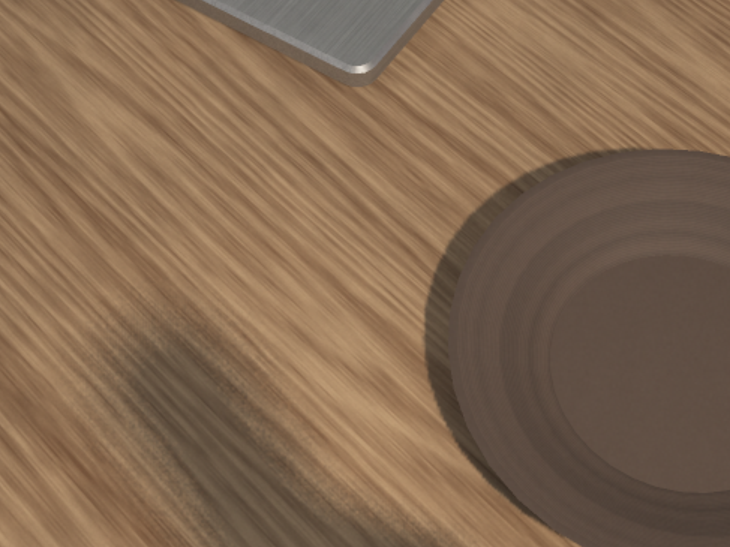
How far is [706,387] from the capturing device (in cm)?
39.8

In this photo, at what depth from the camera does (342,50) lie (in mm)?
474

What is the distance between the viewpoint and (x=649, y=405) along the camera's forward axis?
39.5cm

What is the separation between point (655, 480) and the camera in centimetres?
38.0

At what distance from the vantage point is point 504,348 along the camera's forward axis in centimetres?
39.9

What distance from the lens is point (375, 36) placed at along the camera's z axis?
0.48 meters

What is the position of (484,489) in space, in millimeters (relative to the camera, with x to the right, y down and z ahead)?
(39, 71, 386)

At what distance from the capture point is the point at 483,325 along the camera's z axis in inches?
15.73

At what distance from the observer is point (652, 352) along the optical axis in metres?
0.41

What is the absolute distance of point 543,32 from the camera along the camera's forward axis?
49.3 cm
